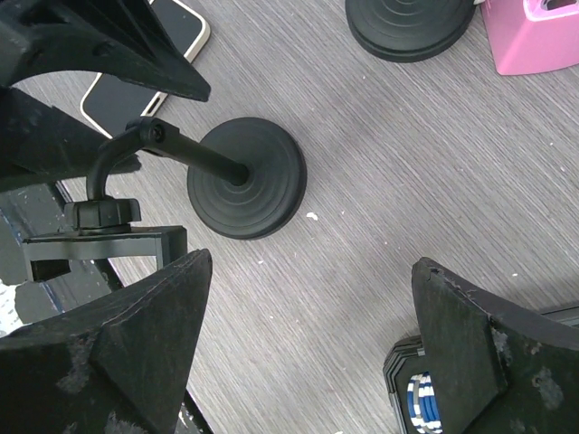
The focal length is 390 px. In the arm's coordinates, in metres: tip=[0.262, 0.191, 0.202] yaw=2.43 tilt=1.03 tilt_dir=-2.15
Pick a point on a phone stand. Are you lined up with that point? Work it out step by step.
Phone stand: pixel (403, 31)
Going straight down, the gripper lands at: (360, 267)
Offset right in the picture ~ 0.042 m
Offset up in the picture ~ 0.197 m
Picture right, in the arm's axes = (cos(yaw), sin(yaw)) = (cos(2.43), sin(2.43)) = (-0.757, 0.653)
Picture up, in the arm's axes = (-sin(yaw), cos(yaw)) = (-0.653, -0.757)
Move = offset right * picture right + offset up * picture up = 0.042 * (-0.757, 0.653) + 0.197 * (-0.653, -0.757) = (-0.160, -0.122) m
Goal = tip + move = (0.262, 0.191) + (-0.160, -0.122) = (0.102, 0.069) m
Length of the move = sqrt((-0.160)**2 + (-0.122)**2) = 0.201 m
Lined up (within 0.02 m)? 0.201 >= 0.02, so no
